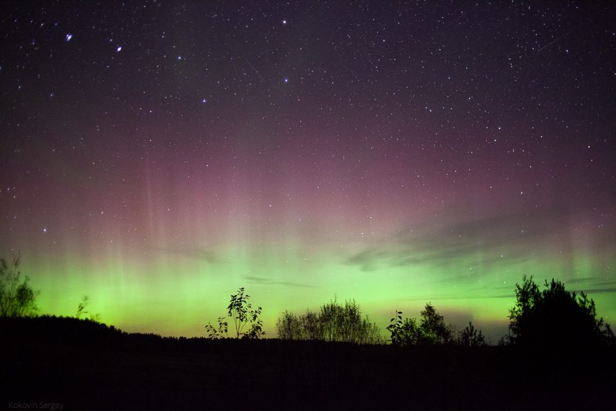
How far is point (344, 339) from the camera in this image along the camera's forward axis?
140ft

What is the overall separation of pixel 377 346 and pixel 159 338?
21.5 m

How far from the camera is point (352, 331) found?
4438 cm

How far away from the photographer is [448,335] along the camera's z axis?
12234 mm

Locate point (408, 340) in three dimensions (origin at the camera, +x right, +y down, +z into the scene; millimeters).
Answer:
(3474, 4694, 12773)

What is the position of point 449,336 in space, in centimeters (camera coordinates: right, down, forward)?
(466, 431, 1216)

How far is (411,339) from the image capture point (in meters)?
12.9

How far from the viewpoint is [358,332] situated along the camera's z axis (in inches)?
1753

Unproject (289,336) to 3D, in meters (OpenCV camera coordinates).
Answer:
(-2.16, 14.90, 42.03)

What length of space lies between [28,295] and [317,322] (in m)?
31.1

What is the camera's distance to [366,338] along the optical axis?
43750mm

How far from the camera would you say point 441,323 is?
38.9 m

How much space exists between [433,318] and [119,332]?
32538 millimetres

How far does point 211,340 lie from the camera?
1129 inches

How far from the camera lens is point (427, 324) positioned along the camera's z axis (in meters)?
27.4
